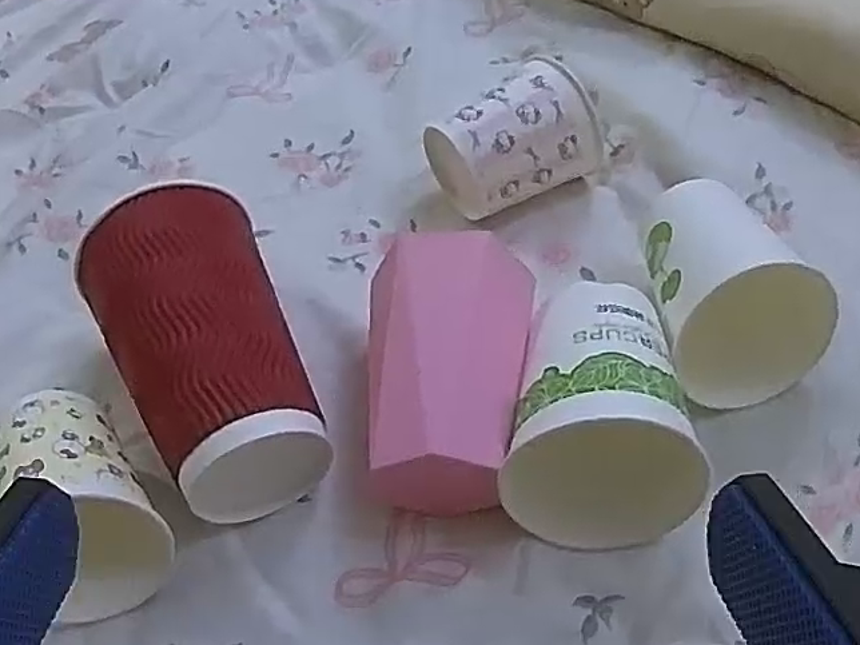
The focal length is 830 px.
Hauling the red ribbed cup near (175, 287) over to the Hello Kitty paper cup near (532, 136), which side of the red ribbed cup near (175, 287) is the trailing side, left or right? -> Left
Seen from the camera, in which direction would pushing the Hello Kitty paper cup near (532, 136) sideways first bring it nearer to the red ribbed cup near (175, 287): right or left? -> Left
